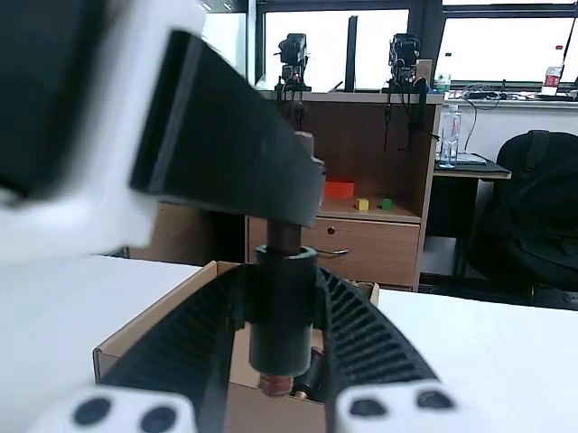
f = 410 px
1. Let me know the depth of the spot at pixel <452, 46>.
Depth: 158.0 cm.
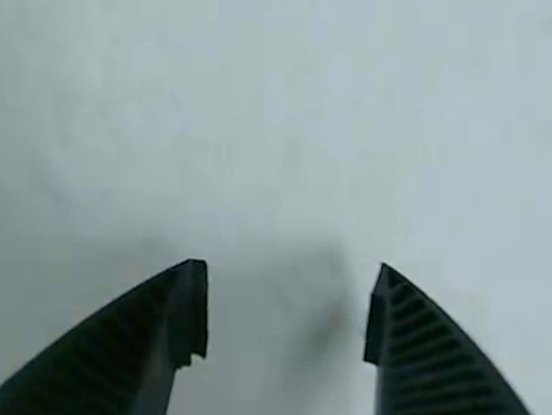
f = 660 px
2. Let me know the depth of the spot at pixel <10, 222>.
Depth: 14.0 cm.
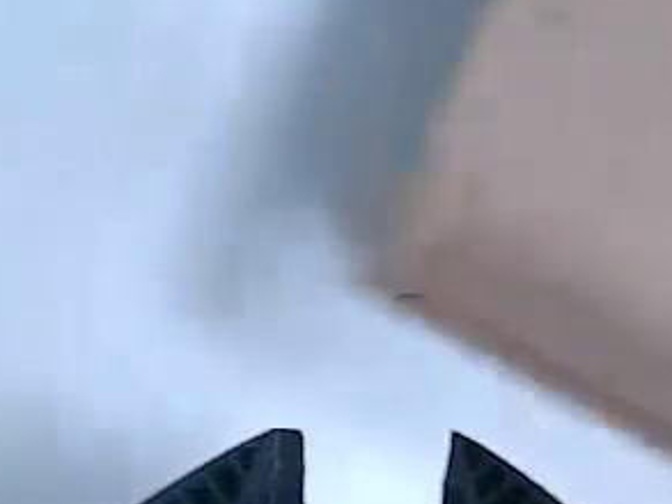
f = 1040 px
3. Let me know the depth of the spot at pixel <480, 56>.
Depth: 18.5 cm.
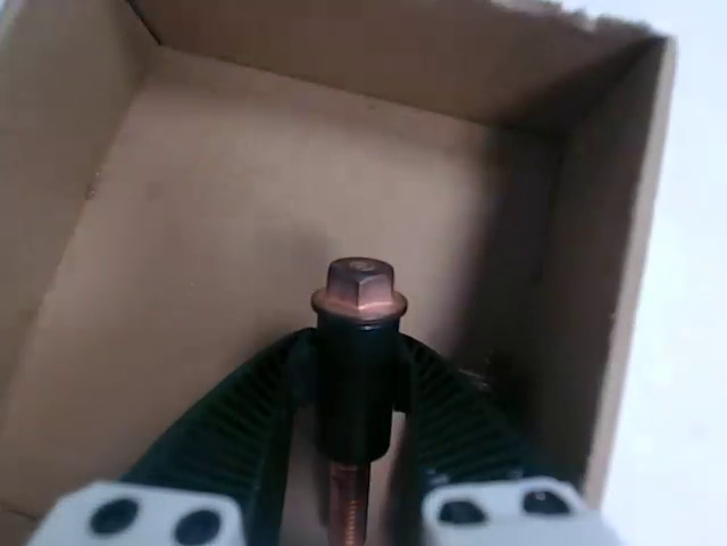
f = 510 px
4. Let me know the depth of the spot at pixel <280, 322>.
Depth: 16.5 cm.
